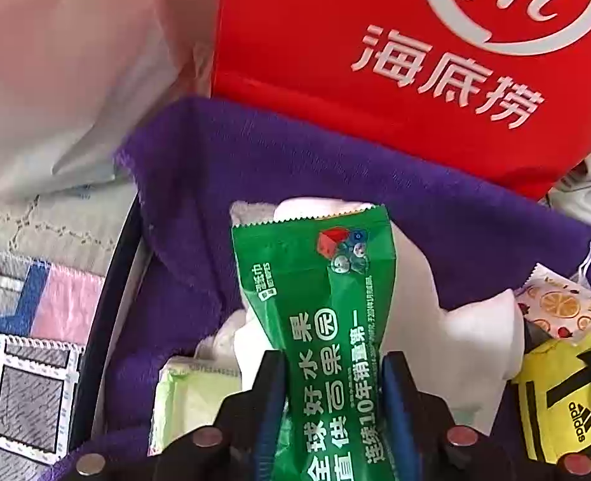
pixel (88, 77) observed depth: 141 mm
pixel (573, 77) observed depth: 142 mm
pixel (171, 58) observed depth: 185 mm
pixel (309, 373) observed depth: 107 mm
